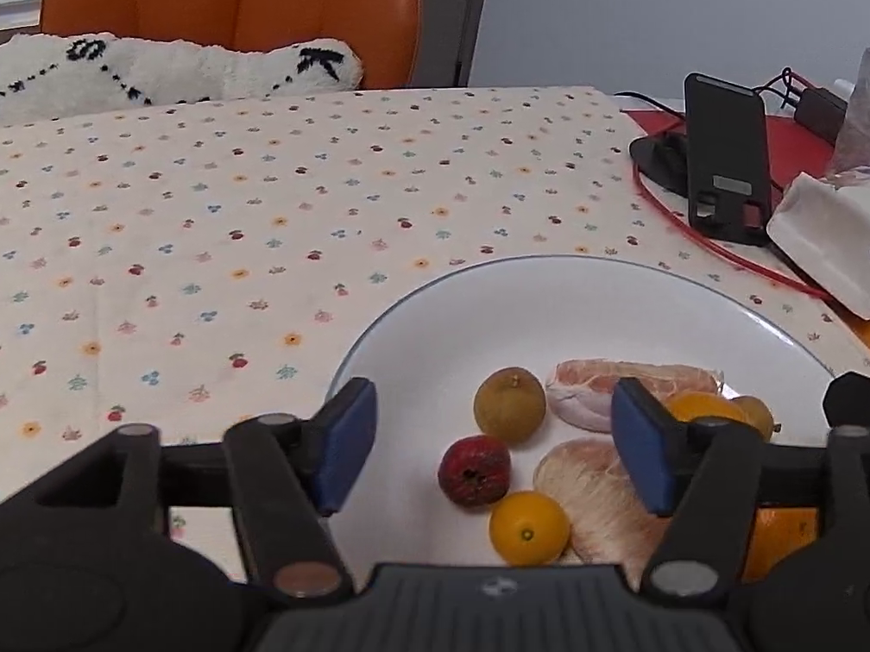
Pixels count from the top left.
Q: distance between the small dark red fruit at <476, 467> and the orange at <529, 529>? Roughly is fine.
roughly 3 cm
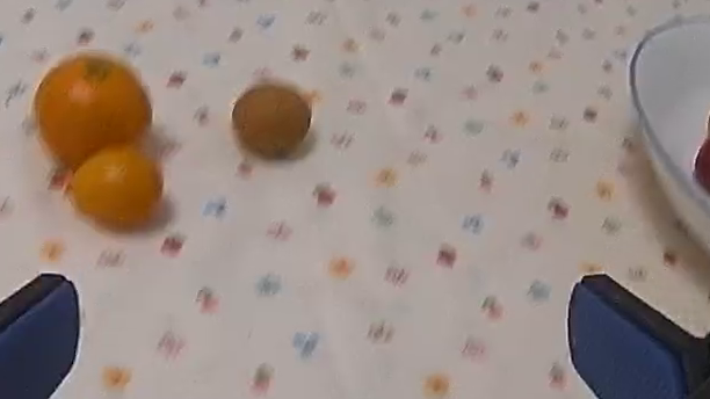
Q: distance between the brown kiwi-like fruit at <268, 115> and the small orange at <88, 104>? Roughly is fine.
roughly 6 cm
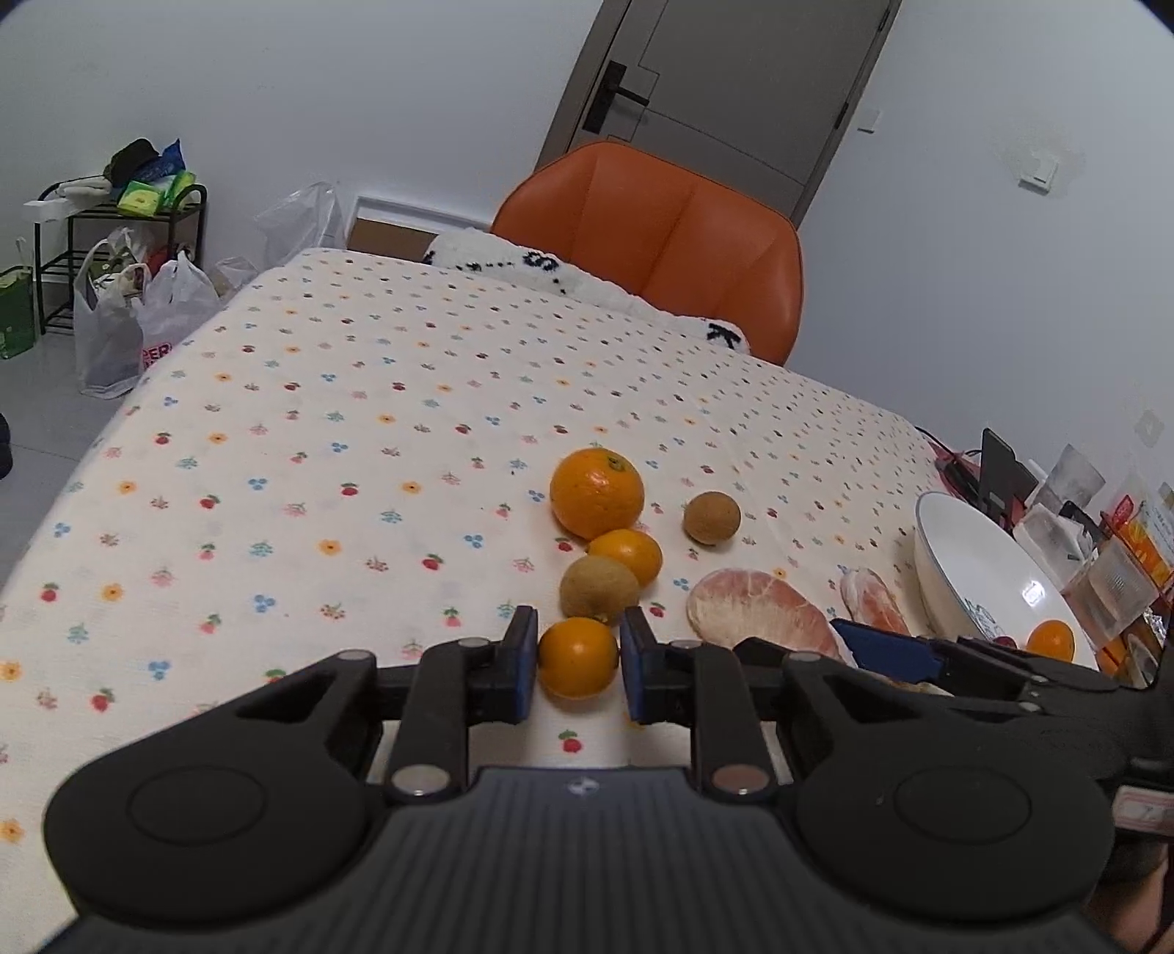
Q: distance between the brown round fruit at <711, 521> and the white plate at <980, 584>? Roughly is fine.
roughly 26 cm
